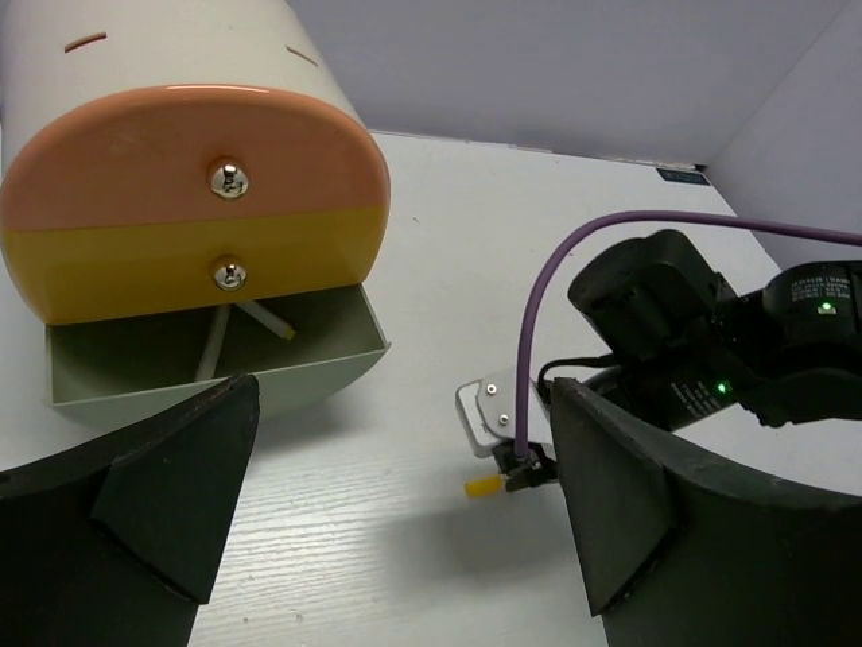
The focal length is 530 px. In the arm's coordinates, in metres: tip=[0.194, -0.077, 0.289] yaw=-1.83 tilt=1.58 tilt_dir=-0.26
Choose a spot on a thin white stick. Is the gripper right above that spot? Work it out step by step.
Thin white stick: at (208, 364)
Going straight down, the gripper lands at: (288, 606)
Offset right in the picture ~ -0.090 m
Offset up in the picture ~ 0.157 m
Picture right, in the arm's axes = (cos(yaw), sin(yaw)) = (cos(-1.83), sin(-1.83)) = (-0.256, -0.967)
Picture up, in the arm's axes = (-sin(yaw), cos(yaw)) = (0.967, -0.256)
Move = offset right * picture right + offset up * picture up = -0.090 * (-0.256, -0.967) + 0.157 * (0.967, -0.256) = (0.175, 0.047) m
Target = tip + move = (0.194, -0.077) + (0.175, 0.047) = (0.369, -0.030) m
Distance to move = sqrt(0.175**2 + 0.047**2) = 0.181 m
Lined up (within 0.02 m)? 0.181 >= 0.02, so no
